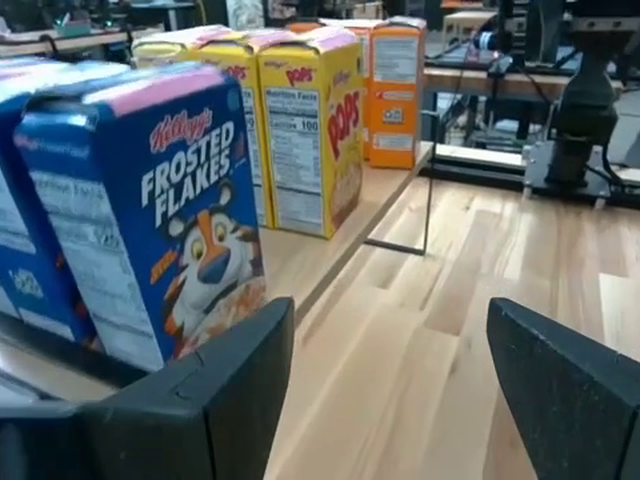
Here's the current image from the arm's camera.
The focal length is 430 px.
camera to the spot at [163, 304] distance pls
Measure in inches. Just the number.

6.8

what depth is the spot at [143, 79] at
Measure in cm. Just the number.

16.1

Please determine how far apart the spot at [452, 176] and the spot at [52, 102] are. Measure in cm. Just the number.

68.1

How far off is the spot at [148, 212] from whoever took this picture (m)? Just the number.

0.157

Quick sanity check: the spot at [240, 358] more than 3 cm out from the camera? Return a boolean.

True

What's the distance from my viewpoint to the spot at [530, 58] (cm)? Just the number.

37.9

